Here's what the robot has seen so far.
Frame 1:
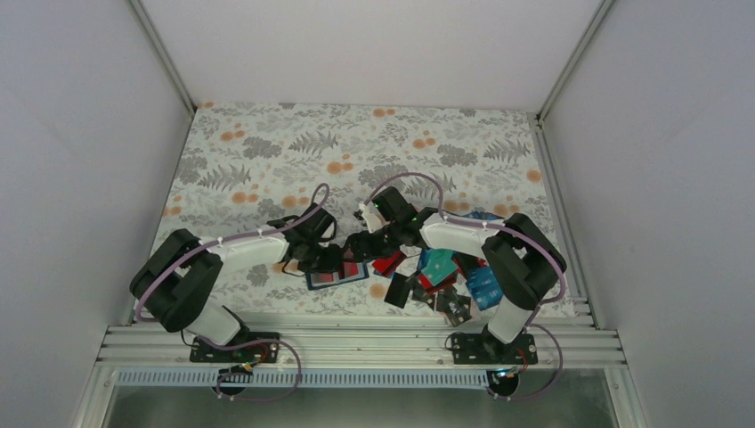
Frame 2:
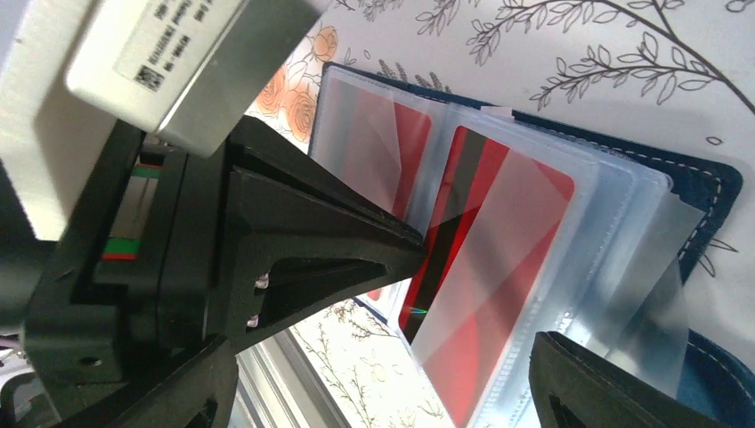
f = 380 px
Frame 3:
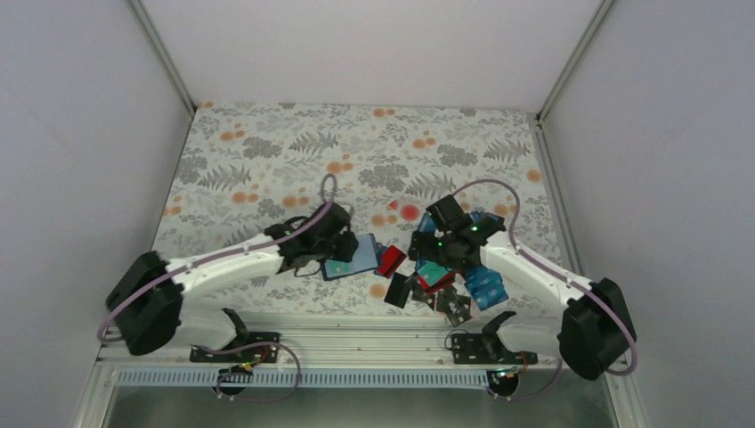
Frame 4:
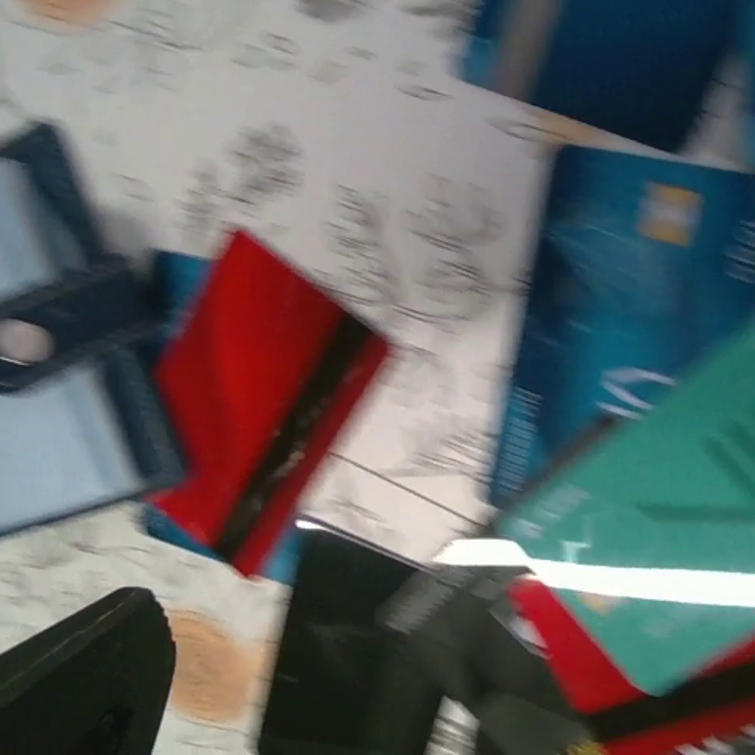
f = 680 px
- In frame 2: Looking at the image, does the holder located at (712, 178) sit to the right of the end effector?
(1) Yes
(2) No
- (1)
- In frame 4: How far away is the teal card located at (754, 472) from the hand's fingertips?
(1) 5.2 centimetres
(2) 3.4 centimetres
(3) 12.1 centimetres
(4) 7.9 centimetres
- (4)
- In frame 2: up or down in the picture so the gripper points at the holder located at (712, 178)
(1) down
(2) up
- (2)
